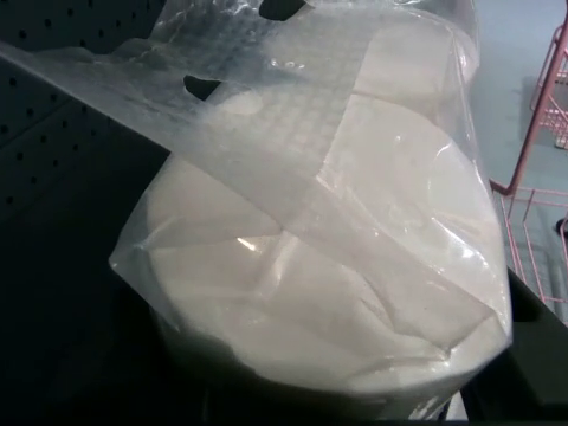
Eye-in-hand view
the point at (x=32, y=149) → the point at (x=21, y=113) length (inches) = 1.3
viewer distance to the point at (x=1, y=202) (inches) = 12.6
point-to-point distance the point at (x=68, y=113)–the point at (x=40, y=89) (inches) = 1.3
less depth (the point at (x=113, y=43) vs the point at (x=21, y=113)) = point at (x=21, y=113)
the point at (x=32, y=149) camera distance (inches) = 13.1
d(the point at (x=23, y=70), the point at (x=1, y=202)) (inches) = 4.3
